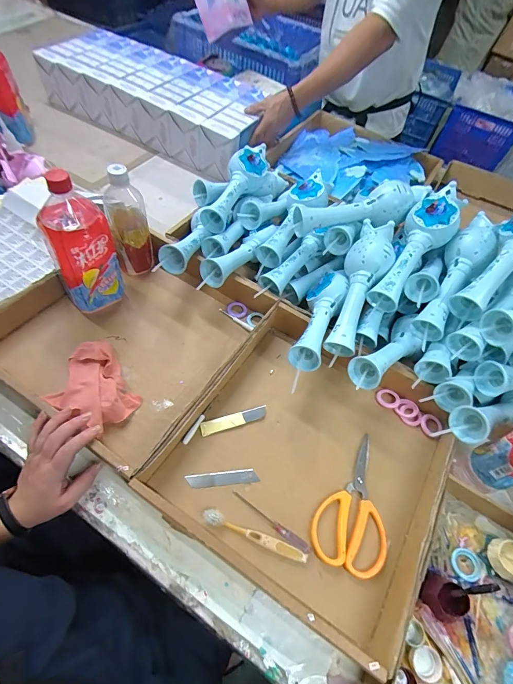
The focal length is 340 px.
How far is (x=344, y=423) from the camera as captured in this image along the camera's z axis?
53.6 centimetres

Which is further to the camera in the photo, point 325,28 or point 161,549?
point 325,28

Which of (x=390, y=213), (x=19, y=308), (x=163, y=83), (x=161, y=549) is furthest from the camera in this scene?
(x=163, y=83)

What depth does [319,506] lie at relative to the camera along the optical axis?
44.8 centimetres

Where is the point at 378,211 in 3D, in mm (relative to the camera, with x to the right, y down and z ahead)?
(206, -219, 608)

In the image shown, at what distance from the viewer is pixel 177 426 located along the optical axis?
0.443m

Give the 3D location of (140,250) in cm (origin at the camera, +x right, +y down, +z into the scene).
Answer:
(-21.4, -16.3, 62.3)

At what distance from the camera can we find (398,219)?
0.617 m

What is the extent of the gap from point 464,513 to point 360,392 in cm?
22.0

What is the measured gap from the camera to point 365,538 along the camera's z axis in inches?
16.93

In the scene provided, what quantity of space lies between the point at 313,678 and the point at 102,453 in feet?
1.151

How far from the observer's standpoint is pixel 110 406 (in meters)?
0.459

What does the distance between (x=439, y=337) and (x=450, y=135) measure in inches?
74.23

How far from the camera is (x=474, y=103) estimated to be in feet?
6.140

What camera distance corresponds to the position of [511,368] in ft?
1.598

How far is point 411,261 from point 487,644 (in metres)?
0.519

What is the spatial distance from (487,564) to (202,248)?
2.125 ft

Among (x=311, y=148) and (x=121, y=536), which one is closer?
(x=121, y=536)

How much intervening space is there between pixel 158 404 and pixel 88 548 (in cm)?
28.4

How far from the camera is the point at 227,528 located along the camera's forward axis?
1.357 ft

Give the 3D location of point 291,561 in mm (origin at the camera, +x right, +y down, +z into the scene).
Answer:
(43, 276, 405)

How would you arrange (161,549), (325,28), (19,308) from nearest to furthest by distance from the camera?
(161,549) < (19,308) < (325,28)

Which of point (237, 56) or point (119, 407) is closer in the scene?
point (119, 407)
